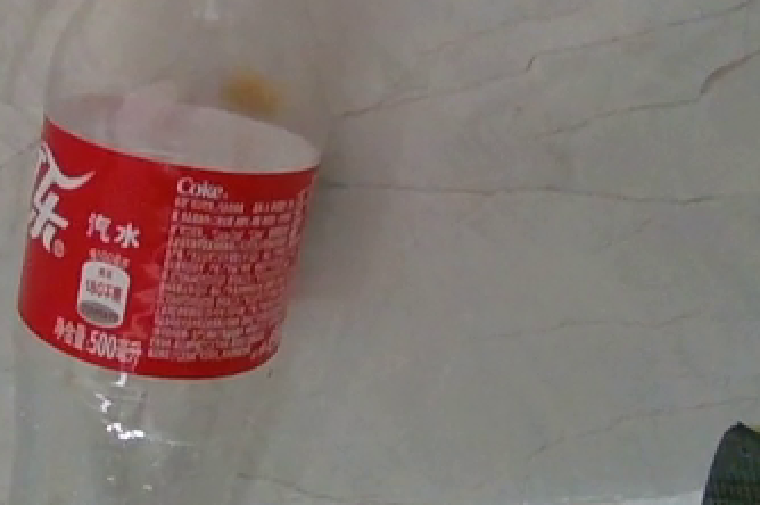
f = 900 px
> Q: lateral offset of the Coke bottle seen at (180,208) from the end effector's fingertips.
left: 1.5 centimetres
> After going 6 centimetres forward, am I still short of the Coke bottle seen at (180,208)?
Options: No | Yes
Yes
